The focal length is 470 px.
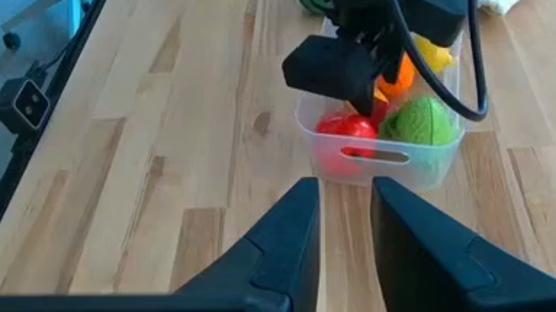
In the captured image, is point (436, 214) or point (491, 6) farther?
point (491, 6)

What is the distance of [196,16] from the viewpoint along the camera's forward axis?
624mm

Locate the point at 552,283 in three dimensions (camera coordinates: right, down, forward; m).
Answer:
(0.035, 0.016, 0.060)

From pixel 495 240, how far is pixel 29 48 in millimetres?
2261

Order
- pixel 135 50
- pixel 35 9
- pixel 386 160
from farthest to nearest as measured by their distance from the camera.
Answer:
pixel 35 9
pixel 135 50
pixel 386 160

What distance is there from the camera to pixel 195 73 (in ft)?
1.830

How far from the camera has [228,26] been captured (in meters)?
0.602

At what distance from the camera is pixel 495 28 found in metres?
0.530

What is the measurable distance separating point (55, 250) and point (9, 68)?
6.419ft

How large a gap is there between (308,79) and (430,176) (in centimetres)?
14.9

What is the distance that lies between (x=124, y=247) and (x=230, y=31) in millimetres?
299

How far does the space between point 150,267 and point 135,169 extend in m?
0.111

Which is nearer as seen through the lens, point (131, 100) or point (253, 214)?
point (253, 214)

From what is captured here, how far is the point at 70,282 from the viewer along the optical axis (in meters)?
0.421

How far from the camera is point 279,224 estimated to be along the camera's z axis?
0.080m

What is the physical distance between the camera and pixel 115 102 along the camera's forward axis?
548 mm

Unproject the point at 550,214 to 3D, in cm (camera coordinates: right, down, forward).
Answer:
(23.2, 4.9, 38.9)

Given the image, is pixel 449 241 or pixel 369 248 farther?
pixel 369 248

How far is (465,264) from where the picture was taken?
0.064 m

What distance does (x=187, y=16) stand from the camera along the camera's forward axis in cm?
62.7

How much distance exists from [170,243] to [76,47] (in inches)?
13.26

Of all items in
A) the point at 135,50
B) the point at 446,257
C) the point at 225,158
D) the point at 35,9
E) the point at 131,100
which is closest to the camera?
the point at 446,257

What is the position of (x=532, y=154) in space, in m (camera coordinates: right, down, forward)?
(0.238, -0.001, 0.426)
